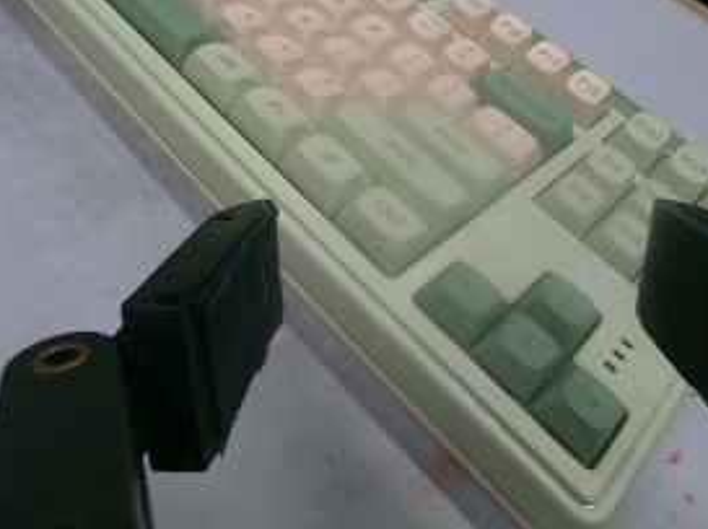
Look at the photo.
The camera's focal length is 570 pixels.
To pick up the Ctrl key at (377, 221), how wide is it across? That'd be about 2.2cm.
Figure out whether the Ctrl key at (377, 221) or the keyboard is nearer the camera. The Ctrl key.
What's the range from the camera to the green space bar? Roughly 17.6cm from the viewpoint.
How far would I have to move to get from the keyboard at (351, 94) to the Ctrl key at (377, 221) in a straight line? About 5.5cm, straight-line.
